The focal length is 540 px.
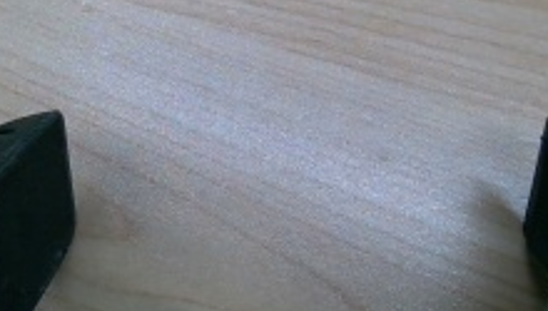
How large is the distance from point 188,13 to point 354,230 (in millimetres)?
60

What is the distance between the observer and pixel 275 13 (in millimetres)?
120

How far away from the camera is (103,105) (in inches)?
4.31

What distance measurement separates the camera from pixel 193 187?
103 mm

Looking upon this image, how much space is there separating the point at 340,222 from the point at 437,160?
0.023 metres

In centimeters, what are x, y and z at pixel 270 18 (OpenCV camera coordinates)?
(-0.1, -3.1, 11.9)

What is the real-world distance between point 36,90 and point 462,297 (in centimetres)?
9.2

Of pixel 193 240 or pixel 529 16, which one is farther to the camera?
pixel 529 16

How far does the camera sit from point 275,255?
0.324ft

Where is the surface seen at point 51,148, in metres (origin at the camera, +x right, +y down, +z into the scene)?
(-0.034, -0.001, 0.081)

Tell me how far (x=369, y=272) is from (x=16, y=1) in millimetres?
96

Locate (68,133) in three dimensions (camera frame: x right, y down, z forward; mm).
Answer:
(-41, -5, 107)

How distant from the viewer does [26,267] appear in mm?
74

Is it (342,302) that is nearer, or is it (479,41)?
(342,302)

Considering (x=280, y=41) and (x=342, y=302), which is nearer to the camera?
(x=342, y=302)

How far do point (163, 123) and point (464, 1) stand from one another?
7.3 centimetres

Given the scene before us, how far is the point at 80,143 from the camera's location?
10.6cm

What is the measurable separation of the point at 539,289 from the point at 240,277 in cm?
5.3

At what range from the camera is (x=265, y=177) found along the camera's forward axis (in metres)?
0.105

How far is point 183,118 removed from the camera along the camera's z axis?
0.358 ft

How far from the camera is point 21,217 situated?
0.073 metres
